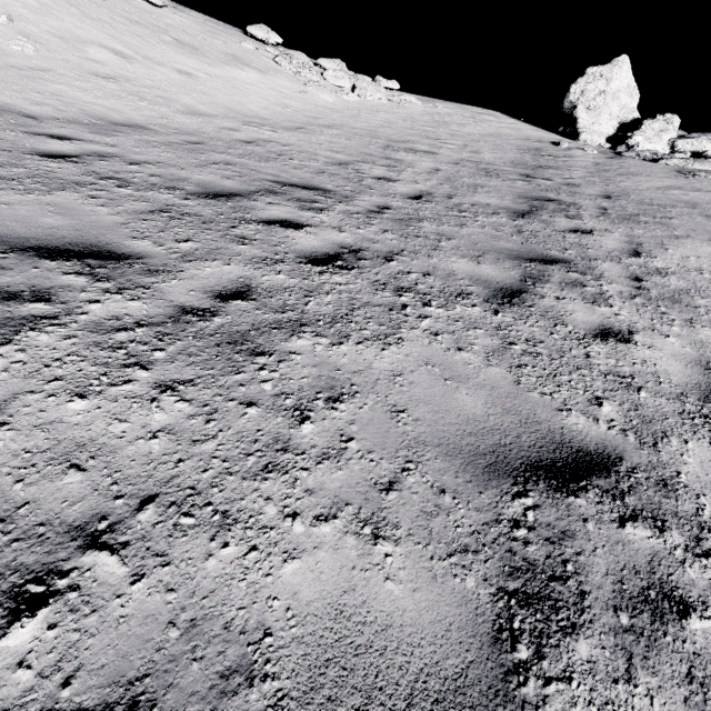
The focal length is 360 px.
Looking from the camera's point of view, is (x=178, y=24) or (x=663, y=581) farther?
(x=178, y=24)

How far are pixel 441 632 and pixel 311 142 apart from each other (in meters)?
10.2

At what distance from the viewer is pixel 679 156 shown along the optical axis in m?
13.4

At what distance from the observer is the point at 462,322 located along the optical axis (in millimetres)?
3529

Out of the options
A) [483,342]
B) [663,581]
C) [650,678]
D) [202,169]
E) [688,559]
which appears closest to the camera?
[650,678]

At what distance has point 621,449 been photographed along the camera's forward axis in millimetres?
2461

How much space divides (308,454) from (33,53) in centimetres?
1209

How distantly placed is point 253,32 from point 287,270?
63.7 feet

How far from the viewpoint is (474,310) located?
3785 mm

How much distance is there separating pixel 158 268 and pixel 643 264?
7240 mm

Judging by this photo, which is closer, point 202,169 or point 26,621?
point 26,621

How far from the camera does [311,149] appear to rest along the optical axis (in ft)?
28.3

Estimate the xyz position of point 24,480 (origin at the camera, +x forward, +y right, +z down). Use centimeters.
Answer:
(156, -145, 55)

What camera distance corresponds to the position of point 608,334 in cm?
386

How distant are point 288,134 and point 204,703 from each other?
1076cm

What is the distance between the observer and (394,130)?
12430 millimetres

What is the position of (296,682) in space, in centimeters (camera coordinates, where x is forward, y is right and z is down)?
(121, -20, 111)

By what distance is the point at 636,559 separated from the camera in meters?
1.81

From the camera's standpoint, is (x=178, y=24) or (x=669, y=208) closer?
(x=669, y=208)

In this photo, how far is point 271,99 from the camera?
39.3 feet

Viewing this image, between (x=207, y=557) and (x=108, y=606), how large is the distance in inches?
13.4

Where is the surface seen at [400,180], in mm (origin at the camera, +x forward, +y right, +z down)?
(8008, 1013, -3941)

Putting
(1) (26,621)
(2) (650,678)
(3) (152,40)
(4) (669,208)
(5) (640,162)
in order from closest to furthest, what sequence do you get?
(1) (26,621)
(2) (650,678)
(4) (669,208)
(3) (152,40)
(5) (640,162)
